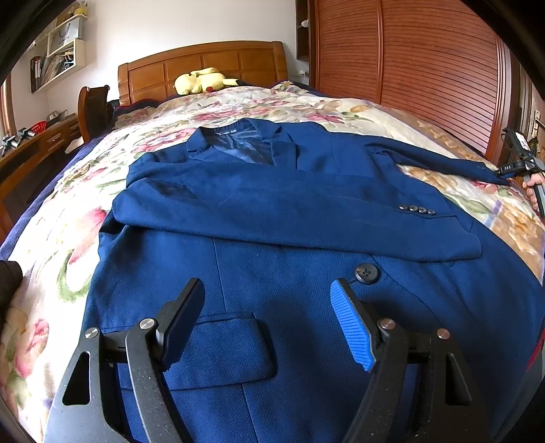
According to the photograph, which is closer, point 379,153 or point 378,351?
point 378,351

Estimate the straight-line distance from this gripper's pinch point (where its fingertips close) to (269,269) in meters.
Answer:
0.024

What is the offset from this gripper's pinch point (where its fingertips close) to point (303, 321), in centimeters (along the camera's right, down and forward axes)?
(2.2, 2.2, -1.1)

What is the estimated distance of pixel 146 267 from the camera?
0.158 metres

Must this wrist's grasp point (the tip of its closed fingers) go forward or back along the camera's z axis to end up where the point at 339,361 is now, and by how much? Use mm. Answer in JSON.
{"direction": "back", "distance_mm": 33}

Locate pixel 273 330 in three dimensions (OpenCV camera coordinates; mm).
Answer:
(4, 60, 116)

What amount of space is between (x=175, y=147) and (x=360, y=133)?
0.470 m

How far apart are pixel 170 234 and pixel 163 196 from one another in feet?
0.185

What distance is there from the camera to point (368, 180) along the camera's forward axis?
0.825ft

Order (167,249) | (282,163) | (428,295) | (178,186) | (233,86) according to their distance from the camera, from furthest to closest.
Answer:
(233,86) > (282,163) > (178,186) > (167,249) > (428,295)

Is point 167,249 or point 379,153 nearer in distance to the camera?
point 167,249

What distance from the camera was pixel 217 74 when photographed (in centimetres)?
116.2

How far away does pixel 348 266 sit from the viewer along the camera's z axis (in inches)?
5.97

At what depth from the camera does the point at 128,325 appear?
11.2 cm

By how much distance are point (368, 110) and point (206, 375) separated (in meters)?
0.818

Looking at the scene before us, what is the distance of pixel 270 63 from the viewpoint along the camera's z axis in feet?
4.430

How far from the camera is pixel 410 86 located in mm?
626

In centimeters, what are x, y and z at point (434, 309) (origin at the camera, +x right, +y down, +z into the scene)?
(12.1, 5.8, 10.8)

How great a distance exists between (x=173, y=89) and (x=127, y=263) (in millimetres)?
1636

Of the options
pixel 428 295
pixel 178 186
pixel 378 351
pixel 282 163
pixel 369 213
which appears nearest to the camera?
pixel 378 351

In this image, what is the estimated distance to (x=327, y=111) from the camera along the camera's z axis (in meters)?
0.675

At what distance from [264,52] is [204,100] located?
78.1 cm

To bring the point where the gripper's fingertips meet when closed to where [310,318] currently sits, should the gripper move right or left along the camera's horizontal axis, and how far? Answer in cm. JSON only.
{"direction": "right", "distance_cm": 2.7}

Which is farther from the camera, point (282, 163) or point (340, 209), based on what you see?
point (282, 163)

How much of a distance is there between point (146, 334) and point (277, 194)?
0.659 feet

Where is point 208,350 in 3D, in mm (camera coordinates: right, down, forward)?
(-34, 70, 104)

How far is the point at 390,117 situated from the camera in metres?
0.542
